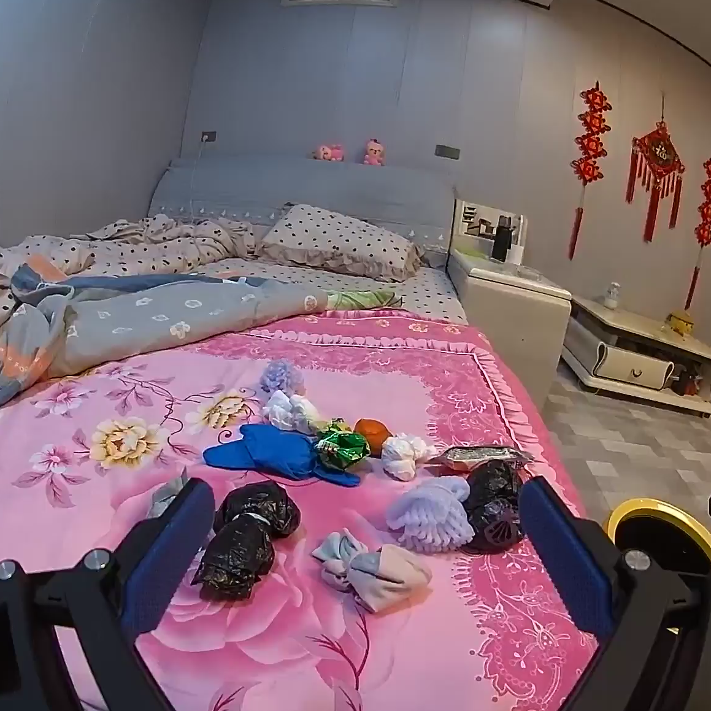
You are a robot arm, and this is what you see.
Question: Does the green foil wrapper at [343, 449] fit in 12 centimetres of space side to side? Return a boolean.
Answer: true

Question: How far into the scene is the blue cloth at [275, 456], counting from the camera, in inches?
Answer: about 15.5 inches

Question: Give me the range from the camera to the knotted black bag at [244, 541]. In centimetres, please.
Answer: about 25.3 centimetres

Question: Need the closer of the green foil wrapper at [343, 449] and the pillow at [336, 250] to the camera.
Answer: the green foil wrapper

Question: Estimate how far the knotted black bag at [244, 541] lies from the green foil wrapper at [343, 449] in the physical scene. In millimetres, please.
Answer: about 164 millimetres

